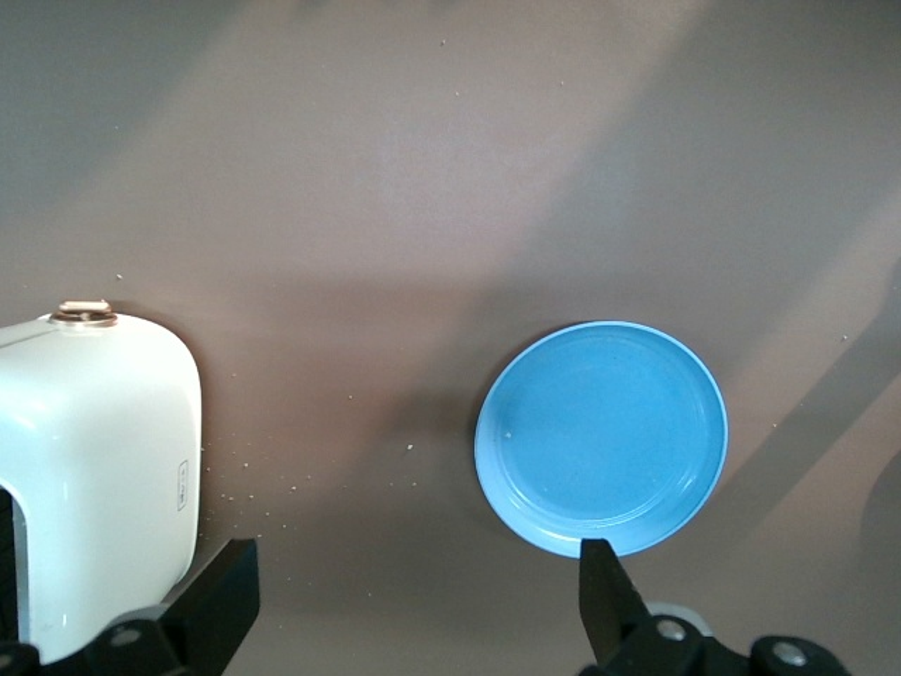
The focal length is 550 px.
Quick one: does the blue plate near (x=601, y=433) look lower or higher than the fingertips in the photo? higher
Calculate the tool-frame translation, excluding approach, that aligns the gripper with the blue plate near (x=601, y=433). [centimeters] 13.0 cm right, 3.5 cm down
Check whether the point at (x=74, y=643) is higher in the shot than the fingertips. no
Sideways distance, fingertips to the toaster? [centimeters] 19.3 cm left
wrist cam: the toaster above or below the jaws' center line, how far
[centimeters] 2.7 cm up
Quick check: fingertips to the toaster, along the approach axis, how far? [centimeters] 14.7 cm
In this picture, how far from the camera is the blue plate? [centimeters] 44.6 cm
